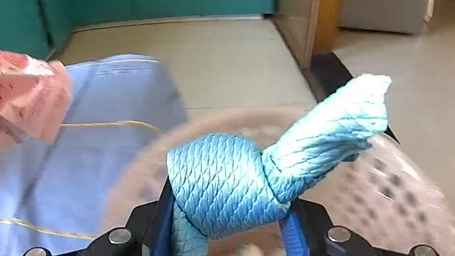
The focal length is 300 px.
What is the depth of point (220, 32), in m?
1.624
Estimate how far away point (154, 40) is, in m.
1.548
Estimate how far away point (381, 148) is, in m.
0.266
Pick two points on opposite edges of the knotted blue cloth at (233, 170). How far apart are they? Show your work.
Physical span ≈ 4.1 cm
Edges: (203, 136), (278, 220)
Span in pixels = sqrt((278 - 203)^2 + (220 - 136)^2) = 113 px
